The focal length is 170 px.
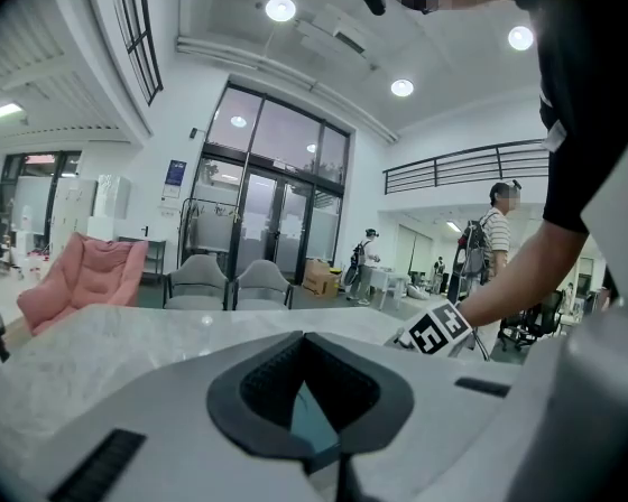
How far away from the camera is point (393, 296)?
4.596 metres

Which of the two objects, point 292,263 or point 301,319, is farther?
point 292,263

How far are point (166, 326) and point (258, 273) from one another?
1.223m

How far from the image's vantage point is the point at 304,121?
3.621m

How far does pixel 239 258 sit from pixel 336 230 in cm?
255.7

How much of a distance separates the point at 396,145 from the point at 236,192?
4.786 m

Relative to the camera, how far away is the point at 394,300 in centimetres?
414.5

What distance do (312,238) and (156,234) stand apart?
322.0 cm

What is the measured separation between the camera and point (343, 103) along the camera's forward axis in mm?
3411

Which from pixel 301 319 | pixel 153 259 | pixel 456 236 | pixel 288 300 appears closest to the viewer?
pixel 301 319

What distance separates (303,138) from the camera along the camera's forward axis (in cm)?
366.3

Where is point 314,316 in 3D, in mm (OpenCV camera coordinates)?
(4, 252, 623)

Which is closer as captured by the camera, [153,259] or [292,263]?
[153,259]

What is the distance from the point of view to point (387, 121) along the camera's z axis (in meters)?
4.188

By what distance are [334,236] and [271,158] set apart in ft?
8.068

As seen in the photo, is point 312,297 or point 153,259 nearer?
point 153,259

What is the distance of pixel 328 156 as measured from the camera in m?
4.101

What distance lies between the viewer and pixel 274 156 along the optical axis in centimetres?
334.4

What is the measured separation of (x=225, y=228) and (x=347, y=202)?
2960 millimetres

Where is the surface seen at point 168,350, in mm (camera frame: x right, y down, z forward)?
(-302, 211, 253)

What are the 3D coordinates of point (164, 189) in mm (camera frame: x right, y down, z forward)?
(-2470, -1032, 2131)

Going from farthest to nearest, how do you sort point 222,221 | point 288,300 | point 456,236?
point 456,236
point 222,221
point 288,300

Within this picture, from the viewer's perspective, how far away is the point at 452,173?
123.35 inches
